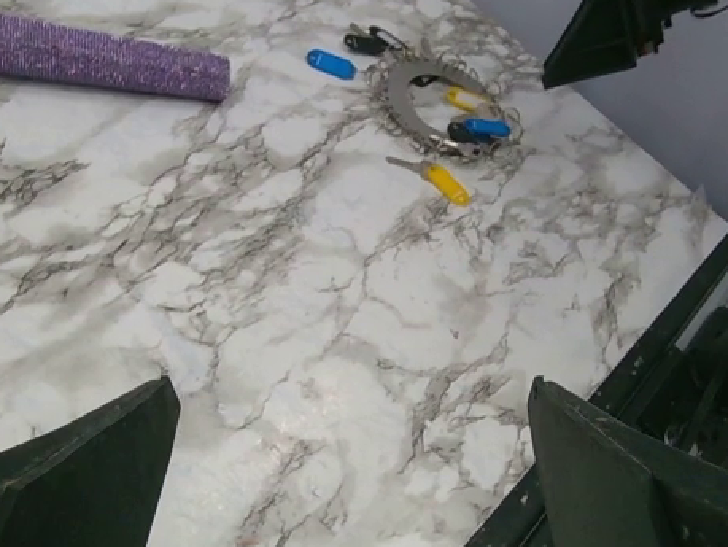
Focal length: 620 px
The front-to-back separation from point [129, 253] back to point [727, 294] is nineteen centimetres.
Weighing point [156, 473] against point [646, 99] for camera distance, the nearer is point [156, 473].
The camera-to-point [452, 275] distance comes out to fifty-two centimetres.
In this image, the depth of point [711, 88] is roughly seventy-one centimetres.
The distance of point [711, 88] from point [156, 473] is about seventy-six centimetres.
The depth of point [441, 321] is forty-eight centimetres.
